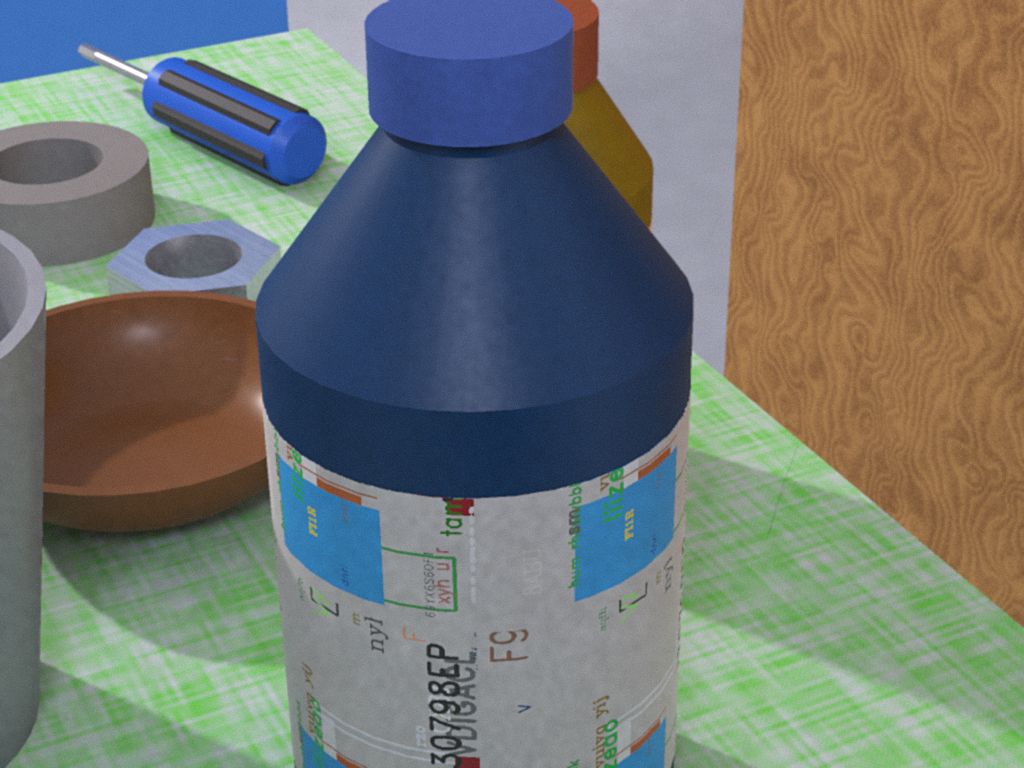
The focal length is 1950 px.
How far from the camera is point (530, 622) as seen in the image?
0.293 meters

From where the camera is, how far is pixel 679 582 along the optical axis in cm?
31.9

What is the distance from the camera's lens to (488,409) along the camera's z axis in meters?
0.273

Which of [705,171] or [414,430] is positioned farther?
[705,171]

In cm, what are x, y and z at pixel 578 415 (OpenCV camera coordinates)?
(0.9, 0.4, 27.8)

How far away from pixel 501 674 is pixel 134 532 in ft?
0.504

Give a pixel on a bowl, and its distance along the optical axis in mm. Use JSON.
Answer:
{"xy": [151, 410], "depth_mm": 463}

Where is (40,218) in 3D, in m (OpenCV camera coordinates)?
(-0.128, -0.045, 0.530)

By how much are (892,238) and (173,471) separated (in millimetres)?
379

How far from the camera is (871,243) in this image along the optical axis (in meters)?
0.753

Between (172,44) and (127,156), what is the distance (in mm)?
1099

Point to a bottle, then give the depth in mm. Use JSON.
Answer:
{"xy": [477, 422], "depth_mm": 274}

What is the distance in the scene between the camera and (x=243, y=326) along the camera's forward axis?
0.468 meters

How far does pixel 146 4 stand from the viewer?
1592mm

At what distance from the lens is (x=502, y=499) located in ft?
0.922

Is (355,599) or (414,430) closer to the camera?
(414,430)

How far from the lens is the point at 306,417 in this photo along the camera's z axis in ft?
0.938

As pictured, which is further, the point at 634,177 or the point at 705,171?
the point at 705,171
